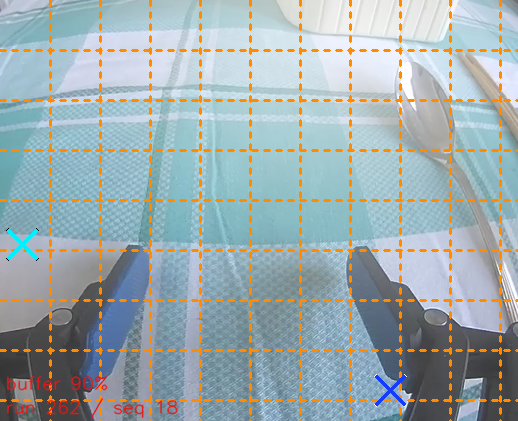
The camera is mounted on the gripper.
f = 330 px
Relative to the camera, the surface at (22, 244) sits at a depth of 119 millimetres.
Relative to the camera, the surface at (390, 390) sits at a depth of 101 millimetres.
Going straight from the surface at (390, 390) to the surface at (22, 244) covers 161 millimetres.
